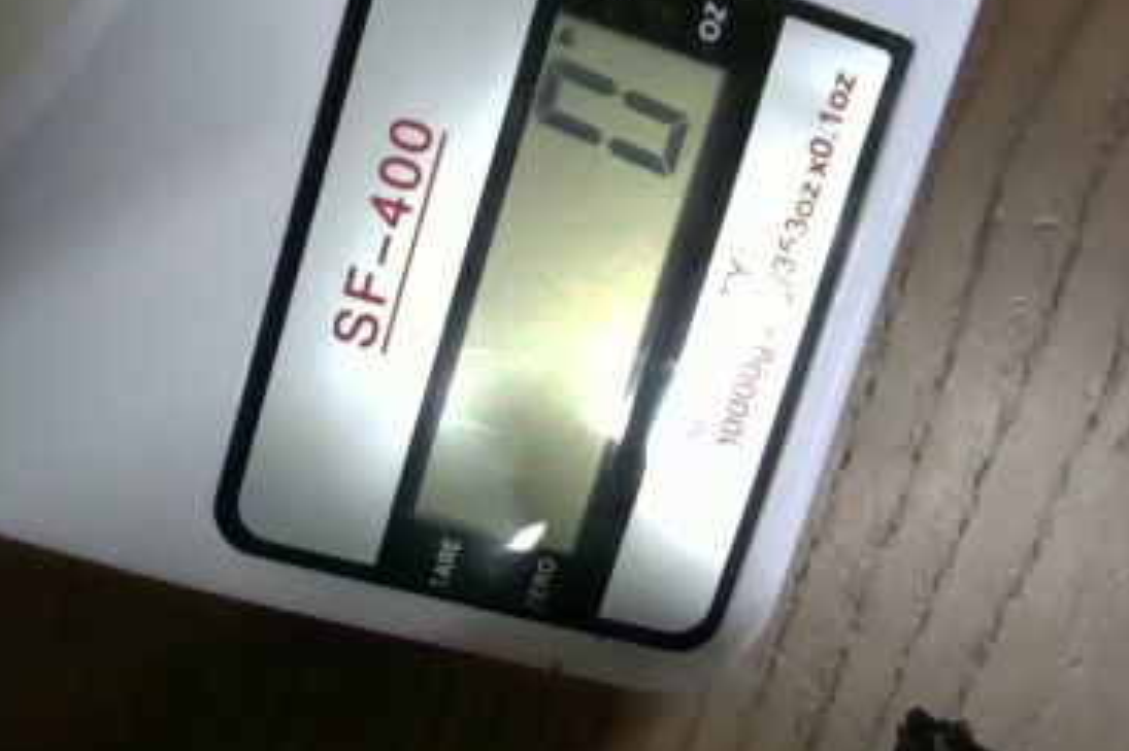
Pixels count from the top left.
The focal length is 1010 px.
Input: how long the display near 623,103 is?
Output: approximately 5.2 centimetres
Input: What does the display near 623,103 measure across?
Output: approximately 1.8 centimetres
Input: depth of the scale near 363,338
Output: approximately 9.9 centimetres
